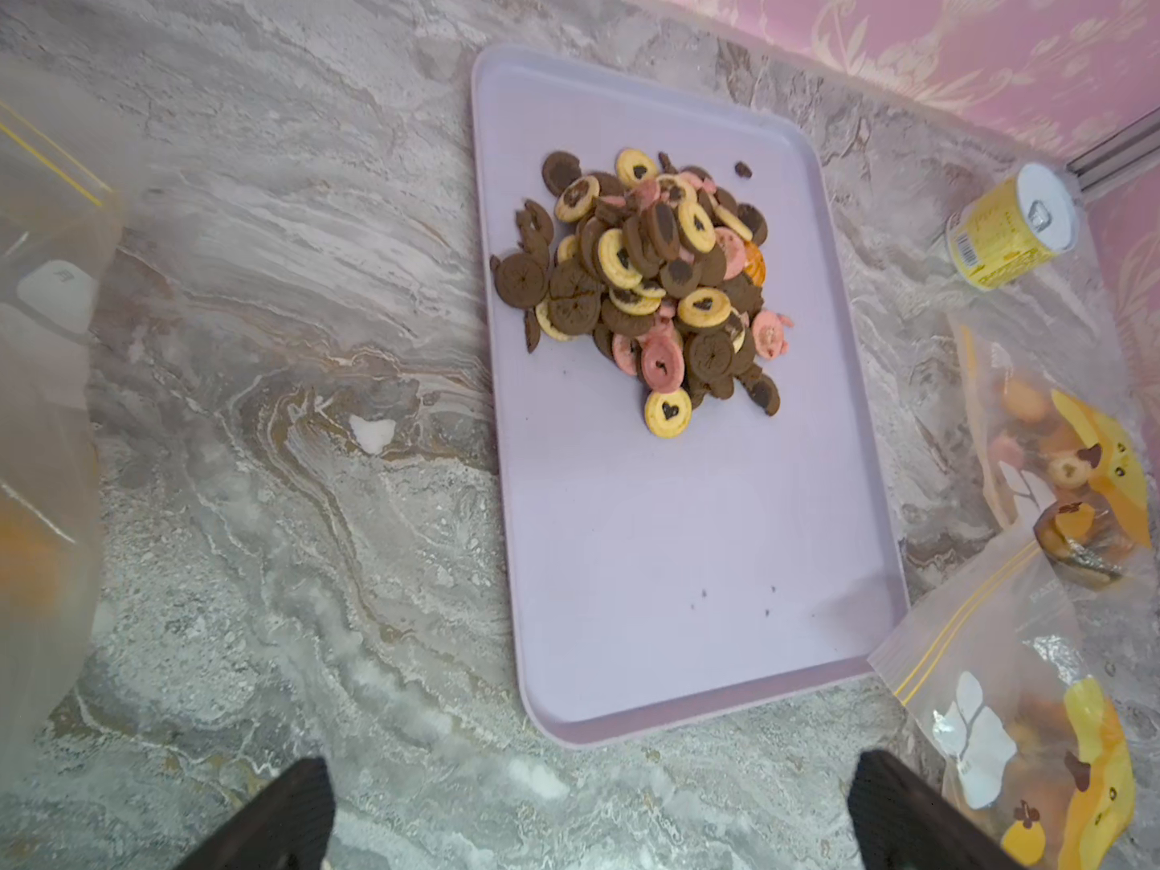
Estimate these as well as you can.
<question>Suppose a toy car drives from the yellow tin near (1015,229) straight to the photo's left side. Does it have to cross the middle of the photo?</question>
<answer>Yes.</answer>
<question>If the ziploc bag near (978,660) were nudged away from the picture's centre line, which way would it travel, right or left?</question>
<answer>Right.</answer>
